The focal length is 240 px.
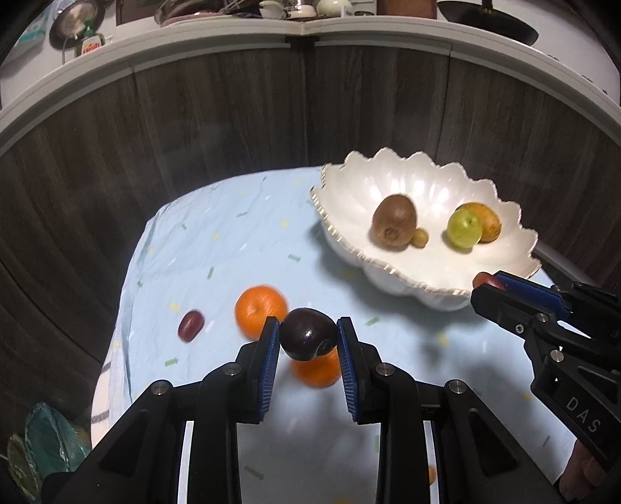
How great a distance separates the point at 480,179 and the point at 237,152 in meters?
0.562

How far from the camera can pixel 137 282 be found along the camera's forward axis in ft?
0.799

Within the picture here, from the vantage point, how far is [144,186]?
1.285 feet

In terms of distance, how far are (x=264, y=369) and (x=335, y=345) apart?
1.87 inches

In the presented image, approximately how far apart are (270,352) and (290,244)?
214mm

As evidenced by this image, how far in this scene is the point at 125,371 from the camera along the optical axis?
163 millimetres

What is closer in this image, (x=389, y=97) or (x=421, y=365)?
(x=421, y=365)

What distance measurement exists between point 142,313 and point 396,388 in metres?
0.263

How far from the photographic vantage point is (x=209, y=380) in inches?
2.74

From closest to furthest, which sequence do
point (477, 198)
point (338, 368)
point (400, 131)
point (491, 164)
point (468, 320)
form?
1. point (338, 368)
2. point (468, 320)
3. point (477, 198)
4. point (491, 164)
5. point (400, 131)

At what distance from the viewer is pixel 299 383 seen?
178 millimetres

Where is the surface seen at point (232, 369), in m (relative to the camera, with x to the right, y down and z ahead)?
(-0.028, 0.042, 0.077)

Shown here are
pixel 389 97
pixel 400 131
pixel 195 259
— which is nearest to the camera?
pixel 195 259

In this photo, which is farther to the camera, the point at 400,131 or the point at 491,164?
the point at 400,131

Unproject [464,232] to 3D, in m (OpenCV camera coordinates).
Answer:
(0.185, -0.026, 0.250)

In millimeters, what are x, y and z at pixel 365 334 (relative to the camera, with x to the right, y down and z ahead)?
(50, 75, 209)

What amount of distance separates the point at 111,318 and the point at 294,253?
50.4 cm

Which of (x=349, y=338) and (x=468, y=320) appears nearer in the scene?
(x=349, y=338)

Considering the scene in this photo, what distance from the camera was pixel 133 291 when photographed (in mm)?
234

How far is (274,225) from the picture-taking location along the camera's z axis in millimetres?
327

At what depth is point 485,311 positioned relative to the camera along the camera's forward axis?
10.6cm

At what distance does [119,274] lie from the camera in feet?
1.354

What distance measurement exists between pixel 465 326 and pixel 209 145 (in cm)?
55.8
